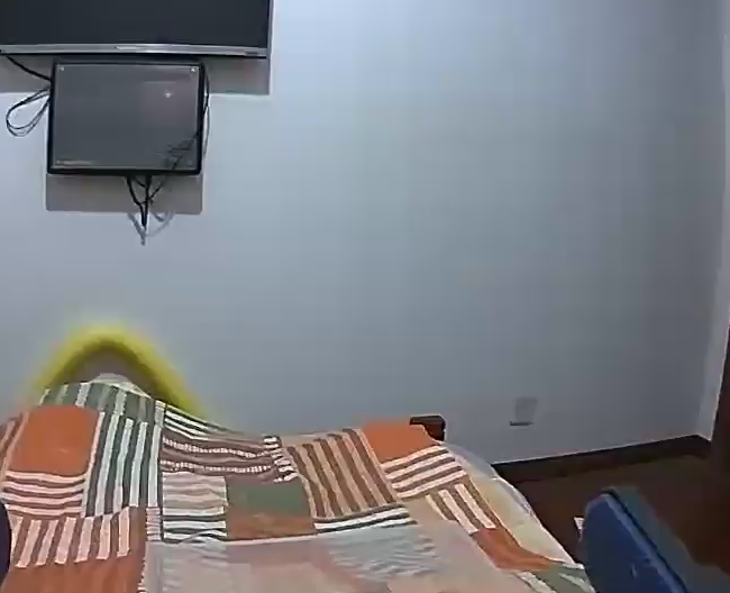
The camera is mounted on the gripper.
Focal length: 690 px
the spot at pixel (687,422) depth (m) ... 2.44
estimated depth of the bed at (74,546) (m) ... 0.71
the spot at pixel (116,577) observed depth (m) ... 0.61
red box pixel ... Not found.
